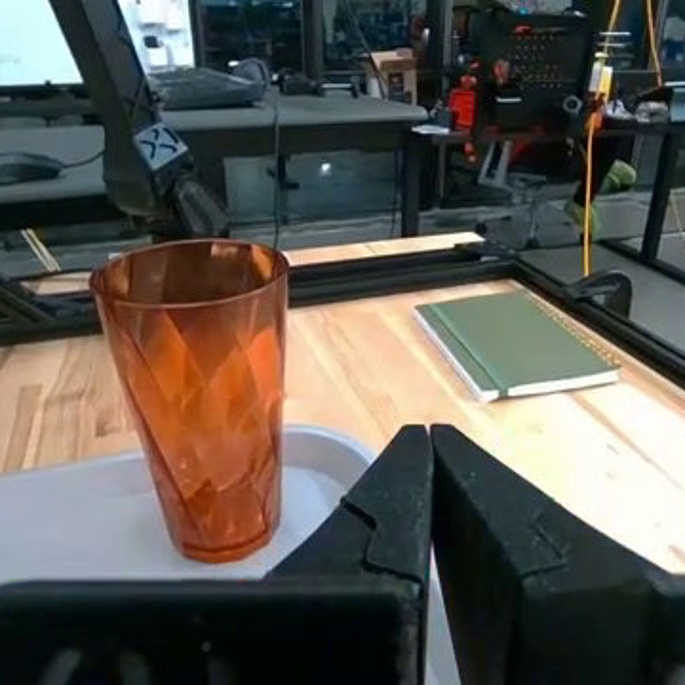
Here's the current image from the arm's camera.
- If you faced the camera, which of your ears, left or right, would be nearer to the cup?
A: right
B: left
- A: right
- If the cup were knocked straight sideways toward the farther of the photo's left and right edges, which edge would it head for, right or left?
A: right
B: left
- A: right
